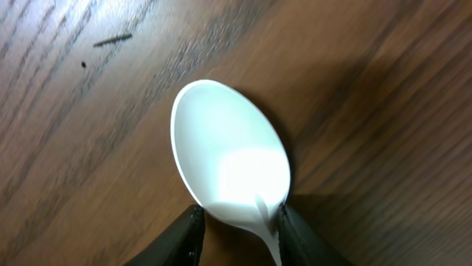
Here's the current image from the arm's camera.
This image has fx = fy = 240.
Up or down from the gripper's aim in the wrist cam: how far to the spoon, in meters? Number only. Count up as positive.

+0.022

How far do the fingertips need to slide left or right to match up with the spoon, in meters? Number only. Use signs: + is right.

-0.002

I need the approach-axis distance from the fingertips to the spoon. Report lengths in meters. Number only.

0.011

